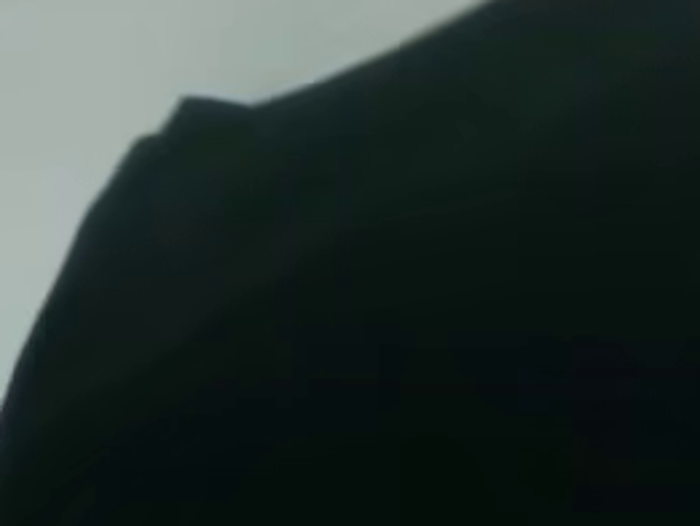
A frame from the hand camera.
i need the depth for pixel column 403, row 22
44.8 centimeters
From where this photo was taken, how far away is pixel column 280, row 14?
50.0 centimeters
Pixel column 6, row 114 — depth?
60.4 centimeters
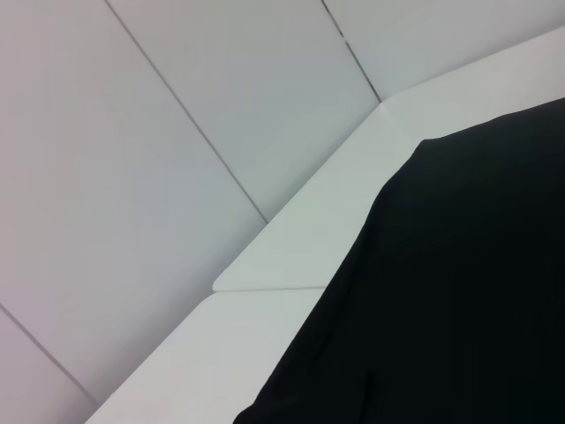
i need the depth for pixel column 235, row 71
95.9 centimeters
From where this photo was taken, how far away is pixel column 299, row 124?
104.2 centimeters
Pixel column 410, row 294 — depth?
49.2 centimeters
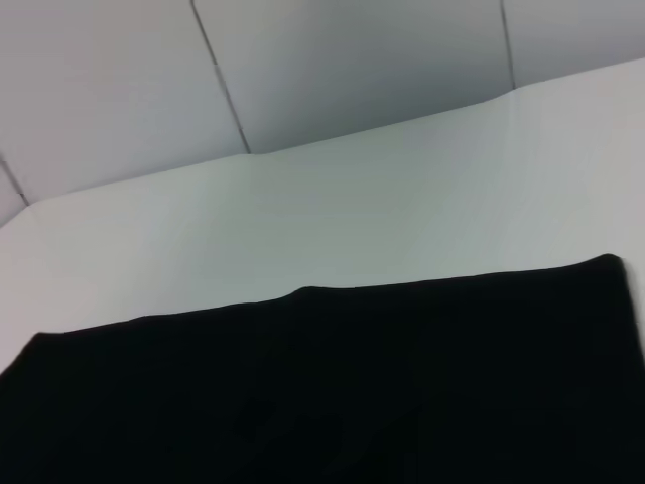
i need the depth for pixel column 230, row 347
50.2 centimeters
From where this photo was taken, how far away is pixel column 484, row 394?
37.5 centimeters
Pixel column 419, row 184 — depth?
67.0 centimeters
